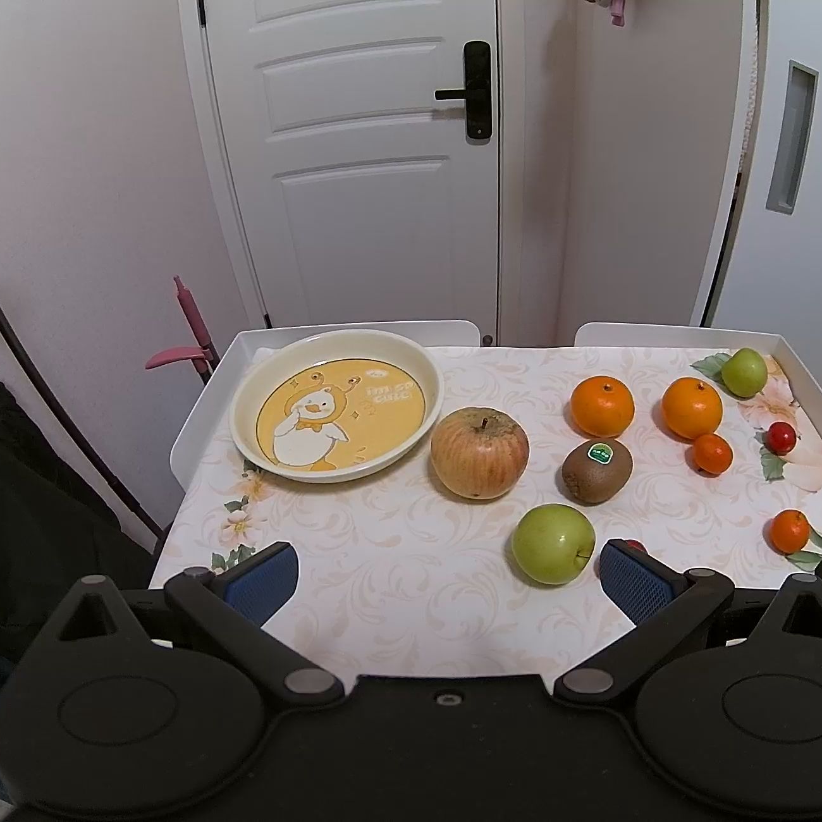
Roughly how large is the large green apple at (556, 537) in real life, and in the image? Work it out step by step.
Physical size: about 5.4 cm
Edge pixels: (532, 578), (574, 508)
Apparent size = sqrt((574 - 532)^2 + (578 - 508)^2) = 82 px
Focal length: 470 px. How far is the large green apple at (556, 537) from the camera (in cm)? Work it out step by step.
Distance = focal length * physical size / apparent size = 470 * 5.4 / 82 = 31.0 cm
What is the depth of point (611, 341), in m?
0.490
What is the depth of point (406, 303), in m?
1.425
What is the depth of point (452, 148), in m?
1.068
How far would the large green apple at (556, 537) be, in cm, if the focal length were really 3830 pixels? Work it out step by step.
Distance = focal length * physical size / apparent size = 3830 * 5.4 / 82 = 252.2 cm
